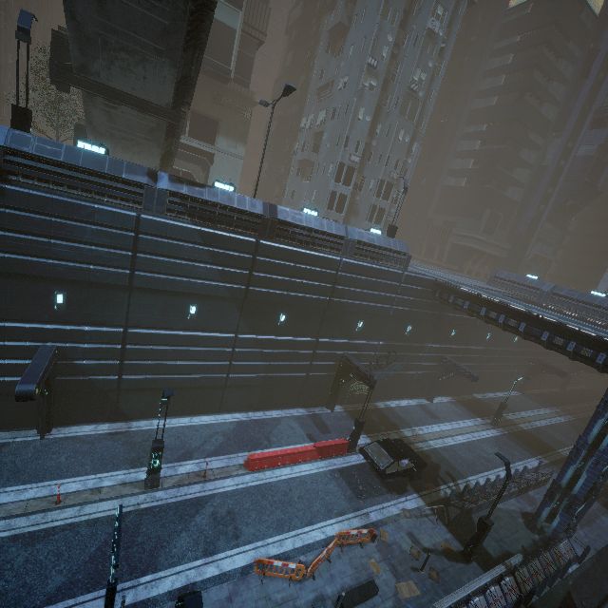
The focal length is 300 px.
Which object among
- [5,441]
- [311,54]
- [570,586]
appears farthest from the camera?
[311,54]

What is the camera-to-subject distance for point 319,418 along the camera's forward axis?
23.0 metres

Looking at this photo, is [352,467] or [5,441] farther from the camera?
[352,467]

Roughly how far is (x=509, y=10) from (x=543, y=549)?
67148mm

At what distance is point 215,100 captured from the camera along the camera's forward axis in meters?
31.9

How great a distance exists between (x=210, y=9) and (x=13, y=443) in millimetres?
21335

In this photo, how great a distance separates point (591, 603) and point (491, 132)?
2103 inches

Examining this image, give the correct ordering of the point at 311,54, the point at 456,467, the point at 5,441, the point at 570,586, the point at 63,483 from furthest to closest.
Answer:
the point at 311,54, the point at 456,467, the point at 570,586, the point at 5,441, the point at 63,483

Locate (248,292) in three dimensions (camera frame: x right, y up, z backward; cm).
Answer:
(-334, 71, -1825)

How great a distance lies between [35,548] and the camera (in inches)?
437

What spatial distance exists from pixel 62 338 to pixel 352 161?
30.8 m

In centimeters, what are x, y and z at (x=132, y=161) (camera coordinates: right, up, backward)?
(-1212, 1010, -2148)

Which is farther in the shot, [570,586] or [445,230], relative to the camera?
[445,230]

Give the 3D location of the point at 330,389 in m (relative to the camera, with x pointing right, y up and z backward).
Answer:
(2.11, -6.94, -24.53)

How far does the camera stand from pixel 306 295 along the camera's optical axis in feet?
66.0

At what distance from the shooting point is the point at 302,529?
14.4 meters

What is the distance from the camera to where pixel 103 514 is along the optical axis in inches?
503

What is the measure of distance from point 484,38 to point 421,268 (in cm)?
4319

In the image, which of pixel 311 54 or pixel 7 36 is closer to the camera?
pixel 311 54

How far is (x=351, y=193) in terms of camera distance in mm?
36531

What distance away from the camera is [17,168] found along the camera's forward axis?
12.4 metres

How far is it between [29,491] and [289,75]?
50.8 meters

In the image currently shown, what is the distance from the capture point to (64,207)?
1310cm
